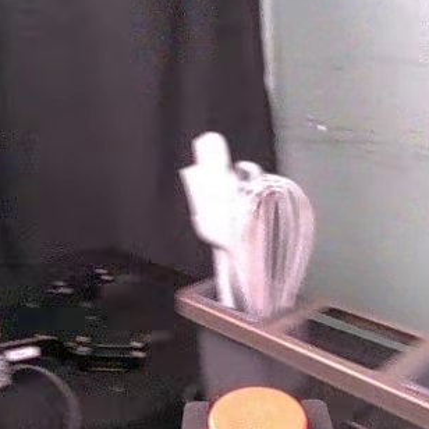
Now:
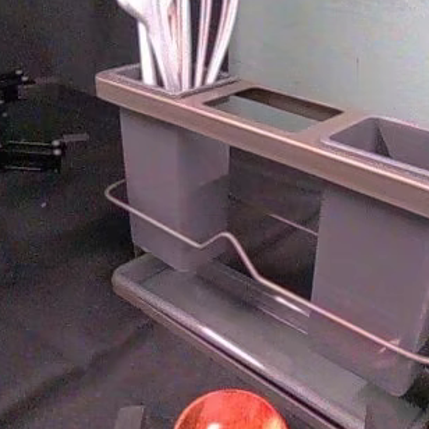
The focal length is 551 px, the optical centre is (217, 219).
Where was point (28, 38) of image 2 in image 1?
[99, 212]
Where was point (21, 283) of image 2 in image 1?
out of view
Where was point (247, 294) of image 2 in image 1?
out of view
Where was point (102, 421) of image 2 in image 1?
out of view
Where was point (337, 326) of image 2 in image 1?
out of view
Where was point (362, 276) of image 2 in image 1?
out of view
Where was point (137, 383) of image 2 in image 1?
out of view
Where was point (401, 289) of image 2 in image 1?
out of view
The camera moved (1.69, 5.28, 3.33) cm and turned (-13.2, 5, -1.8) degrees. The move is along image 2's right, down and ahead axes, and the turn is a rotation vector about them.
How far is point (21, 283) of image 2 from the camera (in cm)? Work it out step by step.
Same point in image 1: out of view, so can't triangulate
Depth by eye: about 41.8 cm
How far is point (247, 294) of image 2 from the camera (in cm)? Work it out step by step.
Same point in image 1: out of view, so can't triangulate
Depth by eye: about 39.8 cm
